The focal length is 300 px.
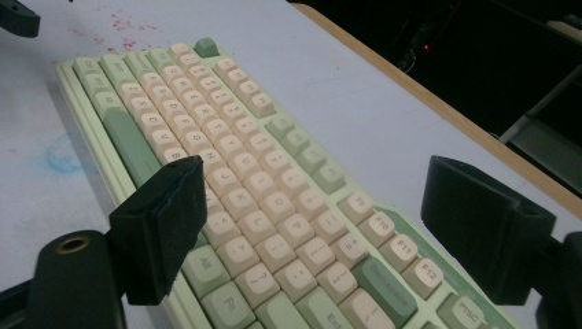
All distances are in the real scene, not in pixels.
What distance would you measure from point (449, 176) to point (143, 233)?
0.267 ft

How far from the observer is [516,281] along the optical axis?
0.068m

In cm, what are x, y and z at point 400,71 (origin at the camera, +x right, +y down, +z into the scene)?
(19.0, -16.0, 51.6)

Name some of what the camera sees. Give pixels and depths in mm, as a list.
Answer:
- keyboard (247,192): 186 mm

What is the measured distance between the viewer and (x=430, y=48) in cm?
175.5

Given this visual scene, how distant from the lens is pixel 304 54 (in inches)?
16.38

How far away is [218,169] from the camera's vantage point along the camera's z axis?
19.5cm

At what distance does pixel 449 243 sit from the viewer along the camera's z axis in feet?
0.282

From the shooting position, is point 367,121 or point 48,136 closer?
point 48,136

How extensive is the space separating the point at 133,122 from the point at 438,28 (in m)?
1.931

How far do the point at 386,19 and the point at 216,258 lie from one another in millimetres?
1652

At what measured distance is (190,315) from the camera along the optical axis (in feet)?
0.455

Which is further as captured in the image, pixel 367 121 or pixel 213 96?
pixel 367 121

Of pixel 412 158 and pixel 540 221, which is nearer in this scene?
pixel 540 221

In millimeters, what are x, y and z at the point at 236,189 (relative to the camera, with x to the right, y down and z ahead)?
(-33, 16, 184)

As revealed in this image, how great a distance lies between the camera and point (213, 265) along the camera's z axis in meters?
0.150

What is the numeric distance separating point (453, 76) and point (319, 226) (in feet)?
5.829

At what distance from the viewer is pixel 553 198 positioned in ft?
1.139
